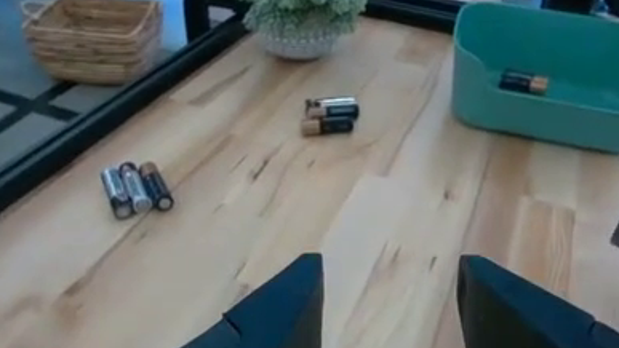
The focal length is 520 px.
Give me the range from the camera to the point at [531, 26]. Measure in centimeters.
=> approximately 54.3 cm
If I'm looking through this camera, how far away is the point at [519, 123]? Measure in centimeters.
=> approximately 47.6 cm
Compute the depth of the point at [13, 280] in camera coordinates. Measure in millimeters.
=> approximately 350 mm
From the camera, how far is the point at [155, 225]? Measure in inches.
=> approximately 15.4 in
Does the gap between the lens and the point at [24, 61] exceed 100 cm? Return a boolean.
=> true
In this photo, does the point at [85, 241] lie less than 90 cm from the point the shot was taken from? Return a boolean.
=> true
